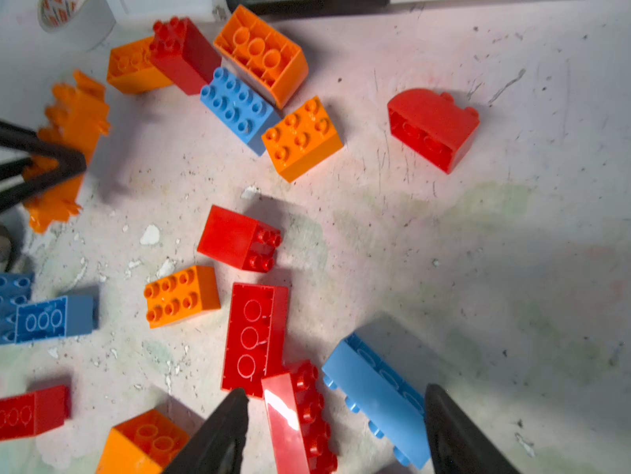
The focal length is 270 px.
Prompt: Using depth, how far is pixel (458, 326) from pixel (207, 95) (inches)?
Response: 9.2

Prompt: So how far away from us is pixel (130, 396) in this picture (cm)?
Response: 22.2

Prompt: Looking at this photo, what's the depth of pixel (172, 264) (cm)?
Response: 23.0

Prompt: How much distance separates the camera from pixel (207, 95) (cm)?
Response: 21.3

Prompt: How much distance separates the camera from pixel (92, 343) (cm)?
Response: 24.7

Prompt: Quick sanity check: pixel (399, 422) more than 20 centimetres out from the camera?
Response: no

